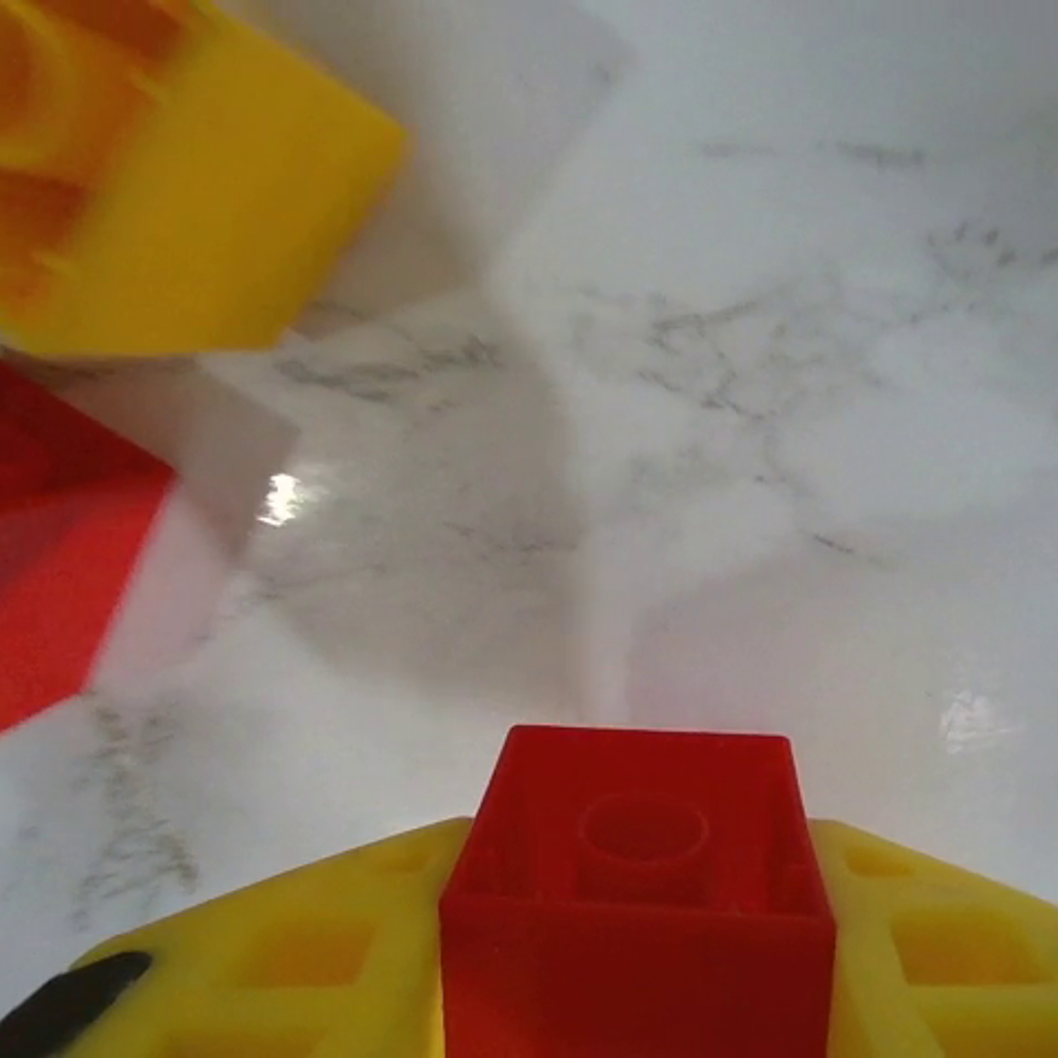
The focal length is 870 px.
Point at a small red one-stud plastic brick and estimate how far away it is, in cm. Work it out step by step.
Pixel: (633, 904)
Edges: (444, 892), (823, 892)
Size in the image = 823 - 444 = 379 px
Actual size ~ 3.2 cm
Depth = focal length * actual size / size in the image = 870 * 3.2 / 379 = 7.3 cm
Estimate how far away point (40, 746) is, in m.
0.13
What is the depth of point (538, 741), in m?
0.09
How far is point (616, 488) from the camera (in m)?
0.11
